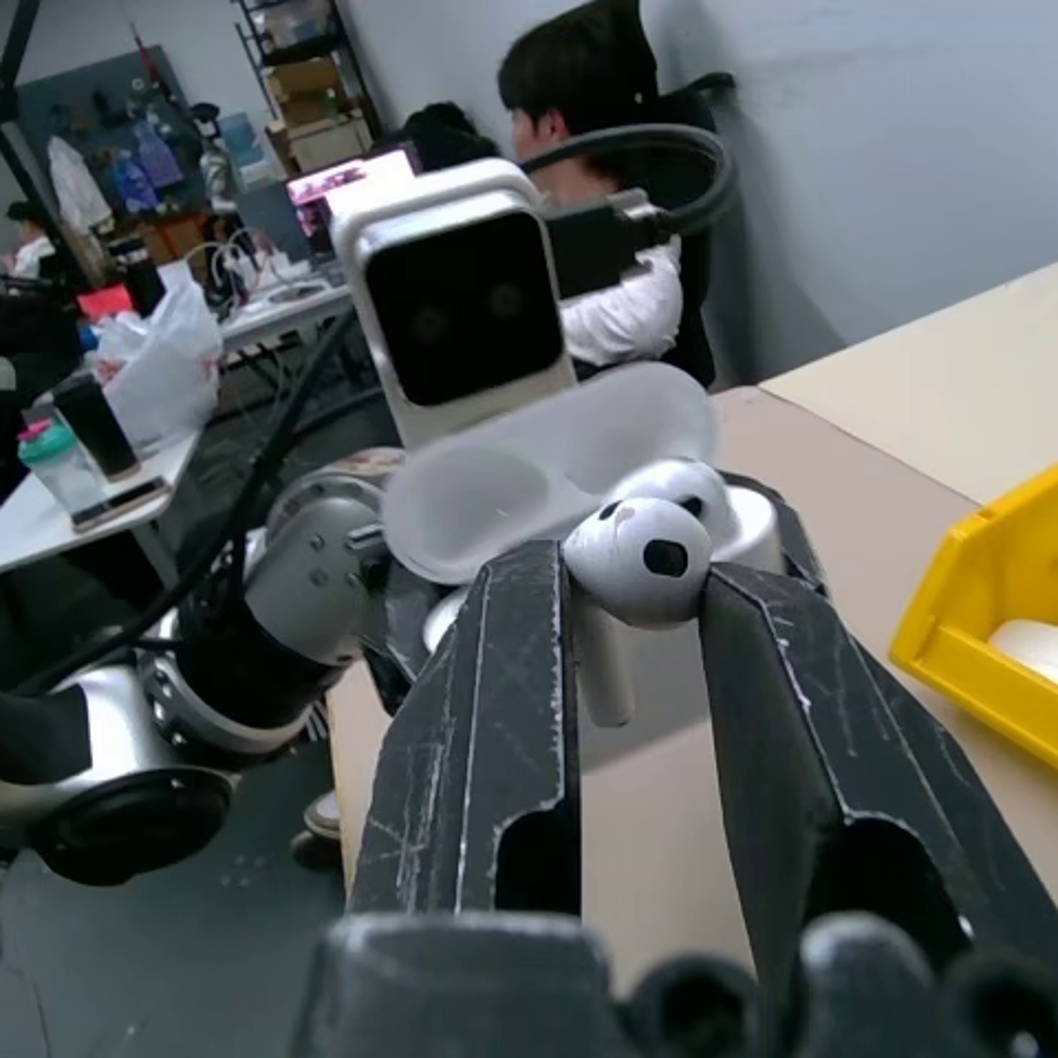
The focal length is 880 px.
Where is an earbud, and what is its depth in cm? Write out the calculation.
Position in the image: (638, 556)
Edge pixels: (637, 499), (637, 624)
Span in the image = 624 - 499 = 125 px
Real span ≈ 1.4 cm
Distance = focal length · real span / span in the image = 880 · 1.4 / 125 = 9.9 cm
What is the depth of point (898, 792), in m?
0.06
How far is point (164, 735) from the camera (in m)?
0.31
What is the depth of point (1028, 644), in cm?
36.2
